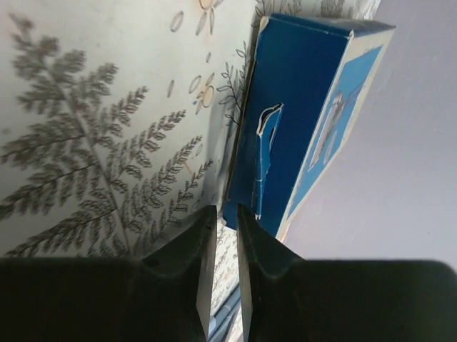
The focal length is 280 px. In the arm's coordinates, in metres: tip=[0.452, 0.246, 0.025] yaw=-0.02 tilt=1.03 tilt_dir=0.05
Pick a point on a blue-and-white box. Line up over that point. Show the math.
Blue-and-white box: at (316, 65)
Spot straight below the gripper: (213, 204)
Offset right in the picture ≈ 0.029 m
Offset up in the picture ≈ 0.074 m
Picture right, in the arm's axes = (cos(yaw), sin(yaw)) = (cos(-0.02), sin(-0.02)) = (1.000, -0.020)
Picture up, in the arm's axes = (-sin(yaw), cos(yaw)) = (0.020, 1.000)
Move = offset right × picture right + offset up × picture up = 0.029 × (1.000, -0.020) + 0.074 × (0.020, 1.000) = (0.030, 0.073) m
Target = tip + move = (0.452, 0.246) + (0.030, 0.073) = (0.482, 0.319) m
Distance to move = √(0.030² + 0.073²) = 0.079 m
Lined up already (within 0.02 m)? 0.079 ≥ 0.02, so no
